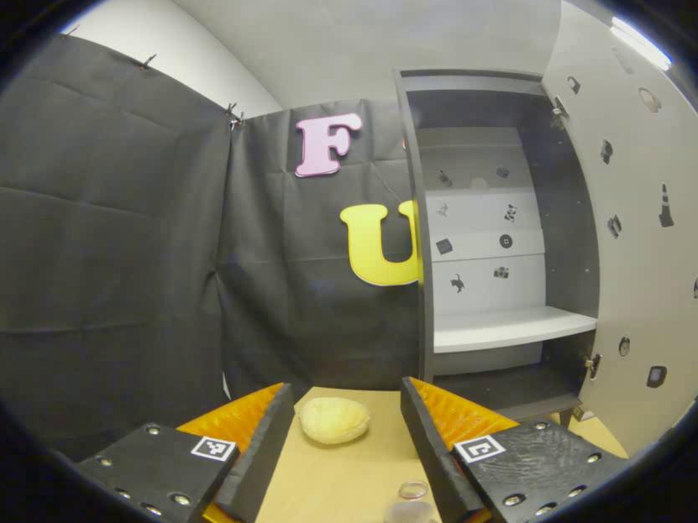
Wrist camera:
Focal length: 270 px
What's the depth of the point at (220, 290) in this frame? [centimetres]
103.0
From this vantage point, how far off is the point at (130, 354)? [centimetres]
57.7
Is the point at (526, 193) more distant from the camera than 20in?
yep
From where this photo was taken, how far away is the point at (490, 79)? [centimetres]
42.1
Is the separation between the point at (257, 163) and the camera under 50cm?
nope
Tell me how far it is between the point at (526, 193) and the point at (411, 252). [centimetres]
44.5
